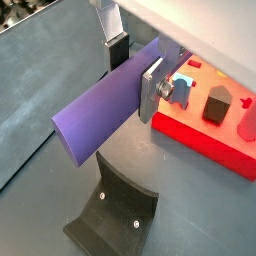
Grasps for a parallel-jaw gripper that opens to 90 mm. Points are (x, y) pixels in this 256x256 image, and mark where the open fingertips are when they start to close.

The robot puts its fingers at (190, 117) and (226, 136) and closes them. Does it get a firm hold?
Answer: No

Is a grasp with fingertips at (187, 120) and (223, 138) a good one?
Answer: No

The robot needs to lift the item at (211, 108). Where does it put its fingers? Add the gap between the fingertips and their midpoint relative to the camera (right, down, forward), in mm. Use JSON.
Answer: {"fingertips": [[201, 100], [231, 116]], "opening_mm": 62, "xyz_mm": [189, -31, 323]}

